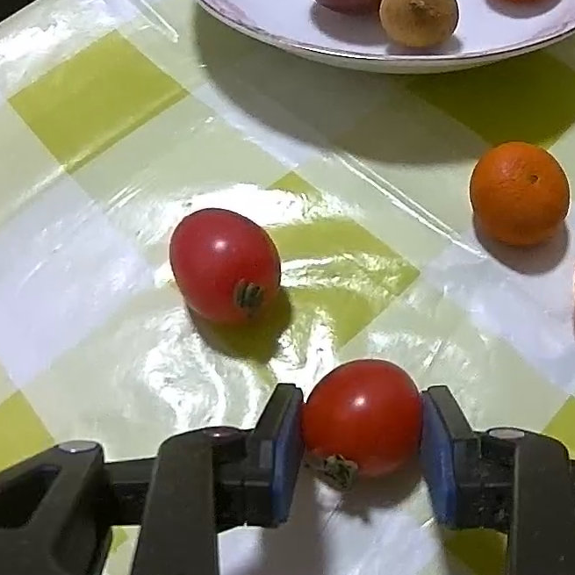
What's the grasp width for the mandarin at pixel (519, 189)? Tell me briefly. To fit around the mandarin at pixel (519, 189), the fingers should spread 3.0 centimeters.
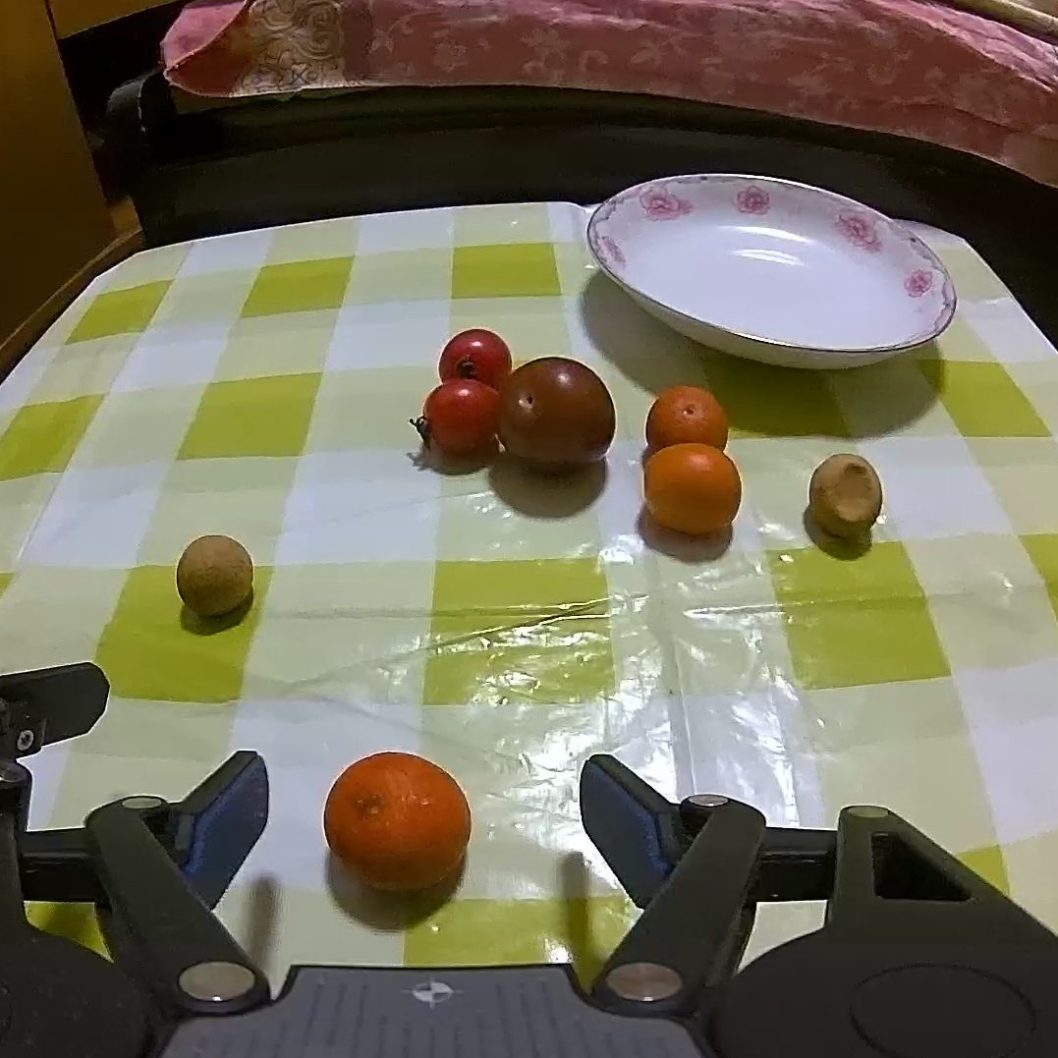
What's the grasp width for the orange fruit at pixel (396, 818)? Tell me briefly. To fit around the orange fruit at pixel (396, 818), the fingers should spread 3.5 centimeters.
